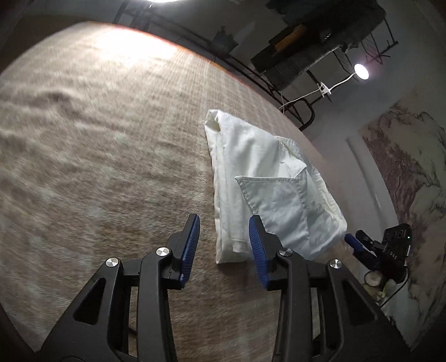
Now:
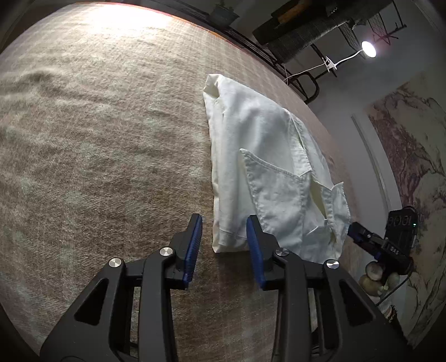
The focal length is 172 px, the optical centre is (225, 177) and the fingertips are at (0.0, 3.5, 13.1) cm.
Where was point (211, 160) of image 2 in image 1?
[214, 187]
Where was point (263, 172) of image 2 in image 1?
[259, 187]
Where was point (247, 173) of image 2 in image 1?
[244, 196]
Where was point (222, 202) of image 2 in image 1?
[223, 222]
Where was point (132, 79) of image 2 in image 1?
[144, 111]
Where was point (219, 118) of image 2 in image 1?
[221, 149]
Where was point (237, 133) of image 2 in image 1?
[236, 162]
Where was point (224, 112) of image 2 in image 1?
[225, 146]
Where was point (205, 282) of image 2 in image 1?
[206, 289]
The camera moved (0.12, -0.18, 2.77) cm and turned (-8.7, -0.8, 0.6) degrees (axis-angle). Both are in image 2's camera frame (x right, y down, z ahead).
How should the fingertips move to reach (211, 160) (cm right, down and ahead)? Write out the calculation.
Same point in image 1: (214, 187)
Lens distortion: small
Corrected for the turn = (214, 187) rotated by (8.7, 0.8, -0.6) degrees = (216, 161)
Shift in x = 216 - 211 = 5 px, too small to triangulate
Depth ~ 16.0 cm
Right of the camera = (x - centre x) * depth / focal length = (211 - 225) * 16.0 / 172 = -1.3 cm
Down from the camera = (y - centre y) * depth / focal length = (160 - 177) * 16.0 / 172 = -1.6 cm
From the fingertips = (right, down, depth) - fingertips = (-1.3, -1.6, 16.0) - (0.0, 3.5, 13.1) = (-1.3, -5.1, 2.9) cm
Between the fingers? no
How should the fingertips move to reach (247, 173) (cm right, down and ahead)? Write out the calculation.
Same point in image 1: (244, 196)
Lens distortion: small
Corrected for the turn = (244, 196) rotated by (8.7, 0.8, -0.6) degrees = (246, 170)
Shift in y = 170 - 173 = -3 px, too small to triangulate
Depth ~ 13.9 cm
Right of the camera = (x - centre x) * depth / focal length = (247 - 225) * 13.9 / 172 = 1.8 cm
Down from the camera = (y - centre y) * depth / focal length = (173 - 177) * 13.9 / 172 = -0.3 cm
From the fingertips = (right, down, depth) - fingertips = (1.8, -0.3, 13.9) - (0.0, 3.5, 13.1) = (1.8, -3.8, 0.8) cm
Between the fingers? no
